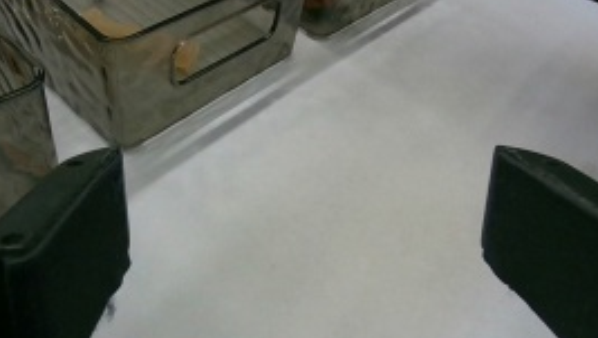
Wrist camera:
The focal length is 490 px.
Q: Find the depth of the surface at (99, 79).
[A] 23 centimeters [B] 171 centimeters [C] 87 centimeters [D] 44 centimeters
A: A
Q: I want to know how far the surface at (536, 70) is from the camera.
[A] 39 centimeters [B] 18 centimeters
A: A
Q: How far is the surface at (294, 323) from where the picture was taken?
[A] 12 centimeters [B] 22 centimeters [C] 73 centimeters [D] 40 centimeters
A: B
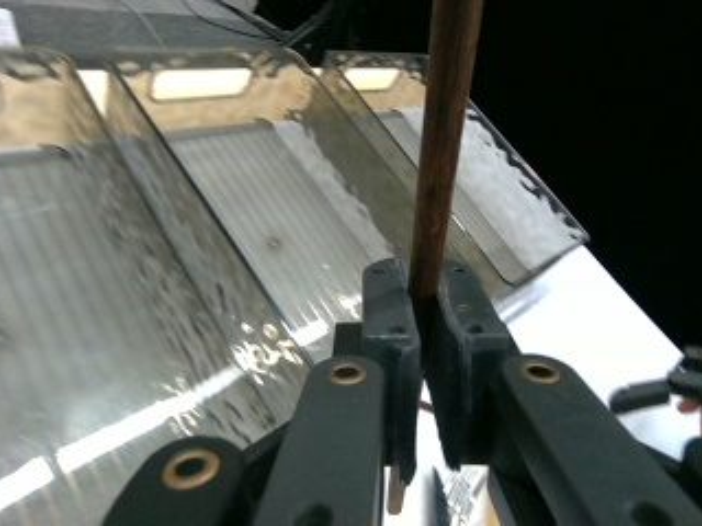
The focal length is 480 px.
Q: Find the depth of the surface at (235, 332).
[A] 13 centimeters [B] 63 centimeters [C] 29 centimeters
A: C
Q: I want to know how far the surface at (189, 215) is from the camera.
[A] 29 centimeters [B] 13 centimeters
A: A
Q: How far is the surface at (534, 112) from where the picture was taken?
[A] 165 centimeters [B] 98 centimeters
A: B
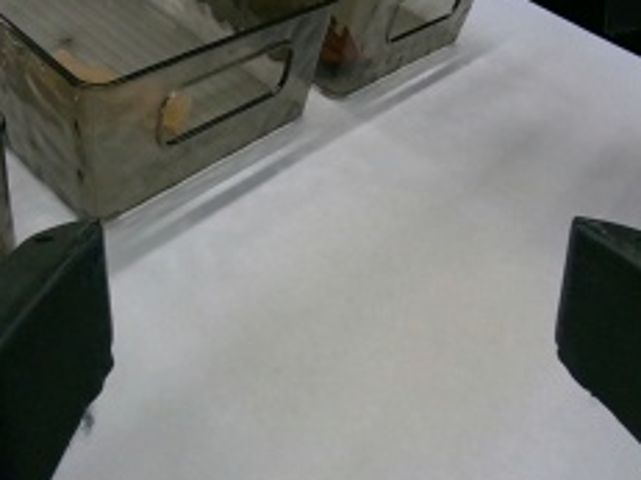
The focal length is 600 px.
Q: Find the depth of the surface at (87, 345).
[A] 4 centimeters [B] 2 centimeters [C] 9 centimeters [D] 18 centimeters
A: C
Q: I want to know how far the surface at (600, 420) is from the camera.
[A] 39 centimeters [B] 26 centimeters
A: B
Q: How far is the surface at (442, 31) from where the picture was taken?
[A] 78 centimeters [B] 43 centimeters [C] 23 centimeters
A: B
